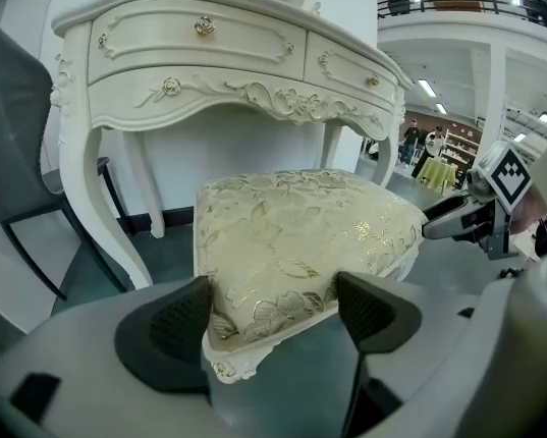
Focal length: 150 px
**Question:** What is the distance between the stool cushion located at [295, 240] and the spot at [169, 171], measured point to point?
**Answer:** 692 mm

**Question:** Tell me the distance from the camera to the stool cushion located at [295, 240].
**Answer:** 120 mm

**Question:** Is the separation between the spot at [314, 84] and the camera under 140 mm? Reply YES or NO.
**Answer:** NO

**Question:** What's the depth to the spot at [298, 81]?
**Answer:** 243 mm

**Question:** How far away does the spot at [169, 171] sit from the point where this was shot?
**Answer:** 578 mm

